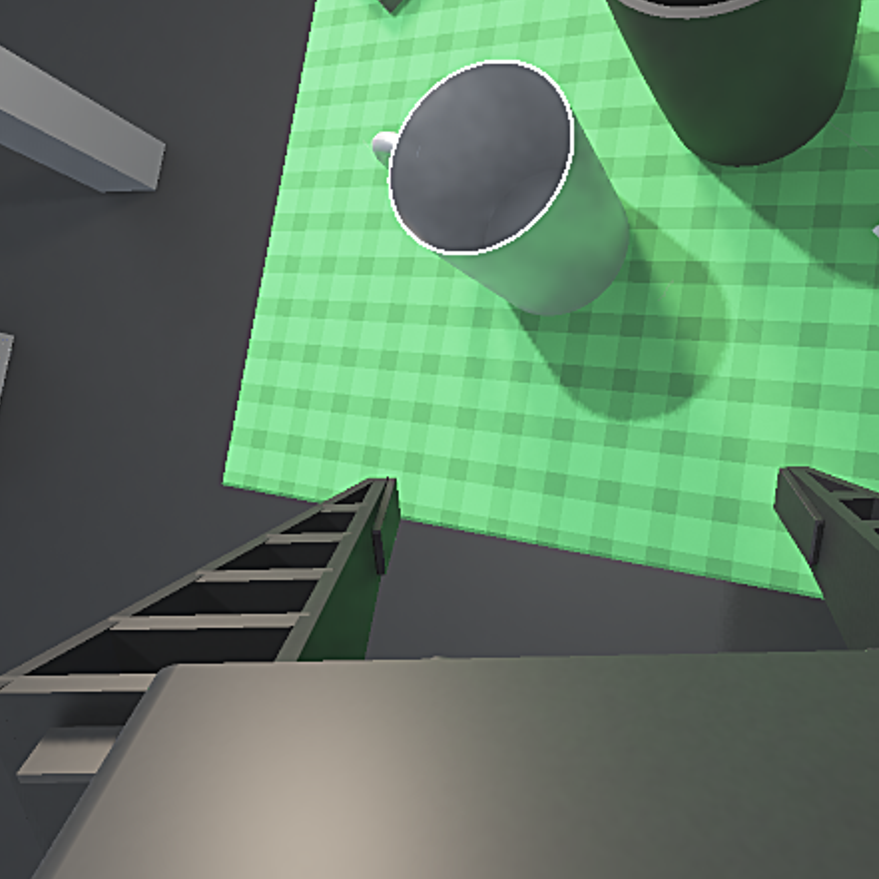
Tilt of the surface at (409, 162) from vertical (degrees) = 1
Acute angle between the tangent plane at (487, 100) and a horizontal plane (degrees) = 89
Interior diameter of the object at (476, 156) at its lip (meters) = 0.077
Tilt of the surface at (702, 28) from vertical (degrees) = 0
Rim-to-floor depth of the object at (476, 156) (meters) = 0.084
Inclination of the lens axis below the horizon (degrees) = 60
